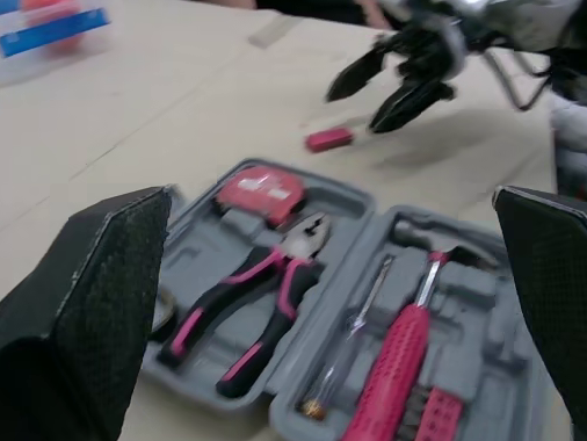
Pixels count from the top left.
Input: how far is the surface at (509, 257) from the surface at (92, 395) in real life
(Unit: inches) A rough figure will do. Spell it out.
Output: three inches
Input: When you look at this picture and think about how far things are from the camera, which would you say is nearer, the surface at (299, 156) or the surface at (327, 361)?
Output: the surface at (327, 361)
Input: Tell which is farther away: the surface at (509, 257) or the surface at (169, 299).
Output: the surface at (169, 299)
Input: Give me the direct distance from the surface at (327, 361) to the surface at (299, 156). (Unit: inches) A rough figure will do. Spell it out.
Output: nine inches
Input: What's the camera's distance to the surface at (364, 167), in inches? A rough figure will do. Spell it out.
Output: sixteen inches
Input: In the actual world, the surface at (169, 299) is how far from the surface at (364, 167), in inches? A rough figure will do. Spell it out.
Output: nine inches
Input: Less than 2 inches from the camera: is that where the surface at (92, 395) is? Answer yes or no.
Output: no
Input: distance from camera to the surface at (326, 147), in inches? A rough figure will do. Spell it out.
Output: seventeen inches
